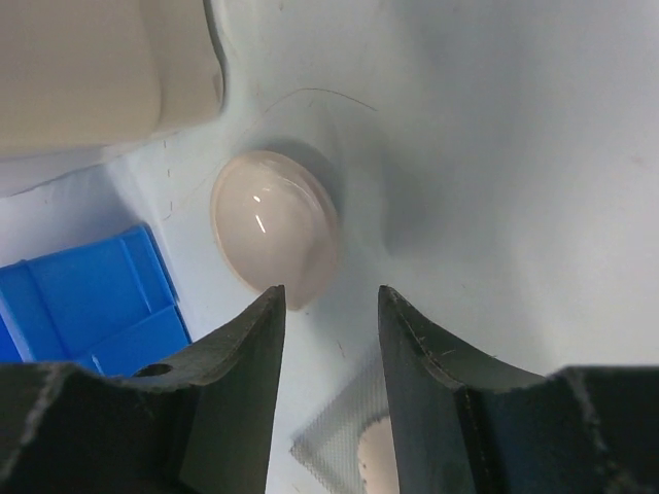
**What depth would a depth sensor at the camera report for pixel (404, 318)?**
roughly 0.108 m

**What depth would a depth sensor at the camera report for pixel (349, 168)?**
roughly 0.158 m

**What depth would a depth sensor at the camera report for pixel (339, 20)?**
roughly 0.143 m

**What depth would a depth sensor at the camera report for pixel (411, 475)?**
roughly 0.087 m

